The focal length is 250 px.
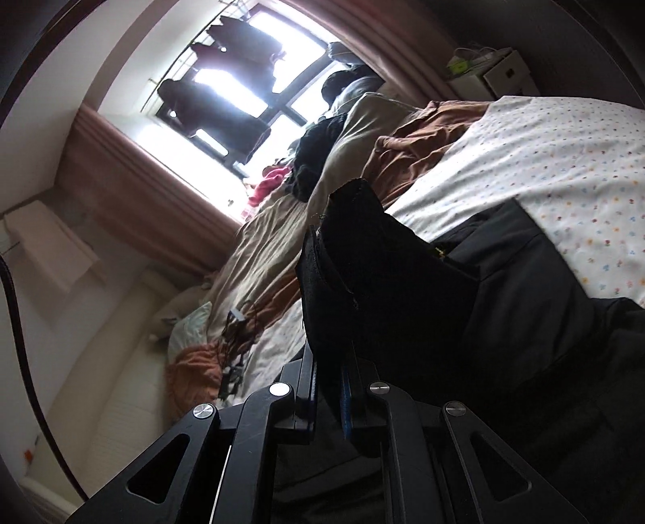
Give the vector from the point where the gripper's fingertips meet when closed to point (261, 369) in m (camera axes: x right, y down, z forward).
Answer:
(-0.171, 0.204, 0.485)

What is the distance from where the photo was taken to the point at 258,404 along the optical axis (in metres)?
0.069

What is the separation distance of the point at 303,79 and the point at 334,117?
122.5cm

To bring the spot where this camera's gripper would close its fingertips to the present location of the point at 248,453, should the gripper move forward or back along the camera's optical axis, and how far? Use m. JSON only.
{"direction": "back", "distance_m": 0.080}

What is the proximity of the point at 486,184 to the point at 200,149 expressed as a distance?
2.429m

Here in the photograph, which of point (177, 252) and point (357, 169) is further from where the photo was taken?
point (177, 252)

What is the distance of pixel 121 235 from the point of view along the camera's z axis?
51.16 inches

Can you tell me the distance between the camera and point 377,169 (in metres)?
0.667

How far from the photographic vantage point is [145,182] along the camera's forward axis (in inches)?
45.34

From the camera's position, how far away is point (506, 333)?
0.182 metres

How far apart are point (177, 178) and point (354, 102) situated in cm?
112.7

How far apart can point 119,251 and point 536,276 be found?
2.102 metres

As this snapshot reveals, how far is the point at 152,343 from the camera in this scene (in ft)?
3.702

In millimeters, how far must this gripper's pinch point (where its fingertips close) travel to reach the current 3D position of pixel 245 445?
81

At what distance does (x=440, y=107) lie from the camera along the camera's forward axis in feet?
1.833

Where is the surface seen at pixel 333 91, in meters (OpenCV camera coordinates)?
(0.057, -1.291, 1.364)

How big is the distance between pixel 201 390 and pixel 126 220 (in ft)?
4.239

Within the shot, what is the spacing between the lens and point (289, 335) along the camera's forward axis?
59.9 centimetres

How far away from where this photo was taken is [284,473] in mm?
284

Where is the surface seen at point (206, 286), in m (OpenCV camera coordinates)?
(-0.739, 0.049, 1.416)

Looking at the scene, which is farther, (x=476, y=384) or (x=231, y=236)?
(x=231, y=236)

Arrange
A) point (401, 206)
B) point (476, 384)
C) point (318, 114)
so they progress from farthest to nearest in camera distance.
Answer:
point (318, 114), point (401, 206), point (476, 384)

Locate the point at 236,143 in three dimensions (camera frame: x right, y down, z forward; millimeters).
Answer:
(-626, -941, 1473)

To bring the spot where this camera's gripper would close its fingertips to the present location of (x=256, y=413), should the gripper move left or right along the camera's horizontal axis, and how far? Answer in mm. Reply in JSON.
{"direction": "left", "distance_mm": 22}

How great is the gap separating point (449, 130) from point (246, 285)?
0.942 meters

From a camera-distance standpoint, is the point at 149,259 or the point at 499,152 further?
the point at 149,259

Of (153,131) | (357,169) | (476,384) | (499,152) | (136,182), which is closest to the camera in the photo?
(476,384)
